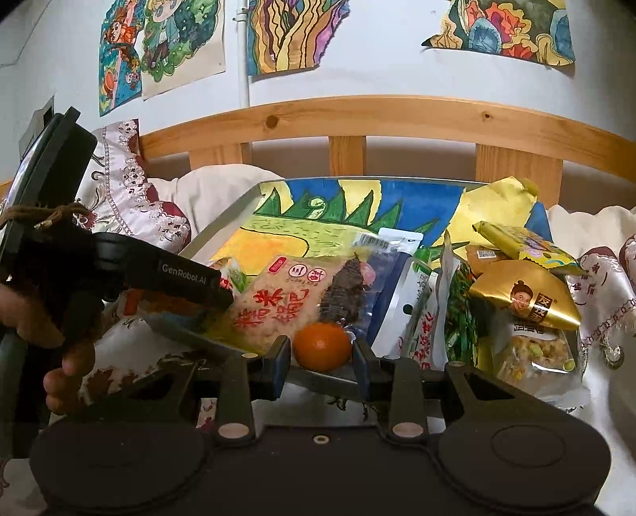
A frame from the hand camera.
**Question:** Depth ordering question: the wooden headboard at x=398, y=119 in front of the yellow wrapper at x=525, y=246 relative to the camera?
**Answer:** no

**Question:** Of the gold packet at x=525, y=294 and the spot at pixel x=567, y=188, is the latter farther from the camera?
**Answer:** yes

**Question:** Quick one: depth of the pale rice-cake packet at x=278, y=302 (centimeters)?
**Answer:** Its depth is about 22.6cm.

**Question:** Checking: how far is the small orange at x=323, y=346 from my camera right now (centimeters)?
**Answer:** Close to 13.4cm.

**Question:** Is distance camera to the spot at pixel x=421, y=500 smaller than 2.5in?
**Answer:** yes

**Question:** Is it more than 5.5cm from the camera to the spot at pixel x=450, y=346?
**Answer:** yes

